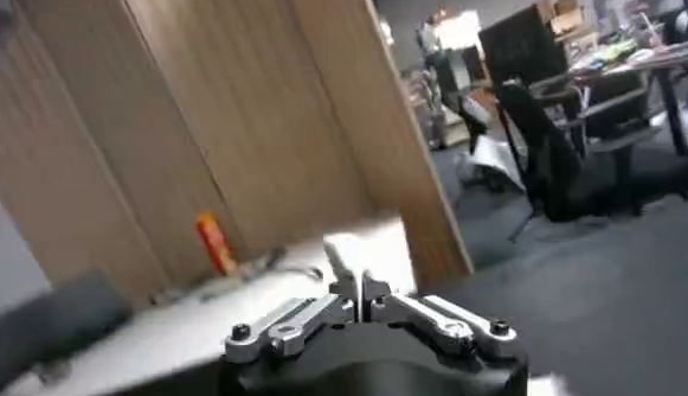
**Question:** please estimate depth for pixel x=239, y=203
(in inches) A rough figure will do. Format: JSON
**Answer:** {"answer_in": 56}

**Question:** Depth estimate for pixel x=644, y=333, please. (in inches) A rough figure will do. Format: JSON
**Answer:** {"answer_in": 16}

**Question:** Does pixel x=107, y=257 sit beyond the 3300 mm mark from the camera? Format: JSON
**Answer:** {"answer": false}

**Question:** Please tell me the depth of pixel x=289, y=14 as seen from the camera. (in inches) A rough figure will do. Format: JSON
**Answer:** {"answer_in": 52}

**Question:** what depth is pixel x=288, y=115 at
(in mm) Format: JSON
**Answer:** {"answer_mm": 1392}

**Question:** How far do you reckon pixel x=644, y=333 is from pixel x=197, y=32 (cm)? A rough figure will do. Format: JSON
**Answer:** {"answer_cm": 137}

